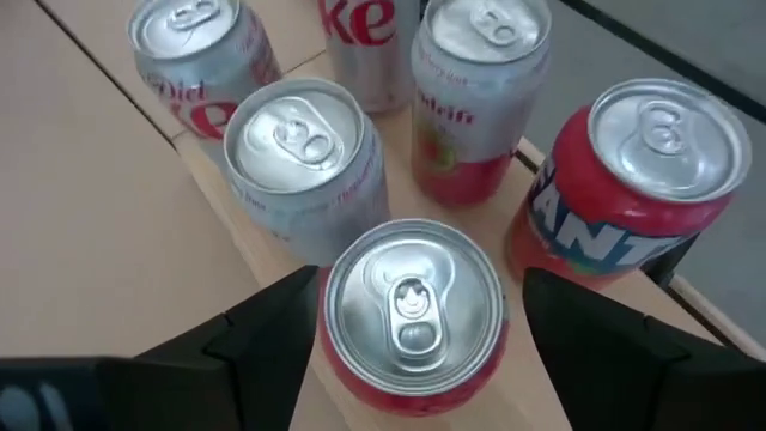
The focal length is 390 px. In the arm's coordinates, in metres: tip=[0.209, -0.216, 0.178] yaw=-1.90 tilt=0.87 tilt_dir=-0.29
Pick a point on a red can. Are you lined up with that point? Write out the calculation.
Red can: pixel (413, 305)
Going straight down, the gripper lands at: (424, 297)
Offset right in the image ~ -0.003 m
Offset up in the image ~ -0.003 m
Image right, in the arm's axes = (cos(yaw), sin(yaw)) = (cos(-1.90), sin(-1.90)) = (-0.323, -0.946)
Image up, in the arm's axes = (-sin(yaw), cos(yaw)) = (0.946, -0.323)
Move = offset right * image right + offset up * image up = -0.003 * (-0.323, -0.946) + (-0.003) * (0.946, -0.323) = (-0.002, 0.004) m
New position = tip + move = (0.209, -0.216) + (-0.002, 0.004) = (0.207, -0.212) m
Distance to move = sqrt((-0.002)**2 + 0.004**2) = 0.004 m
Lined up (within 0.02 m)? 0.004 < 0.02, so yes
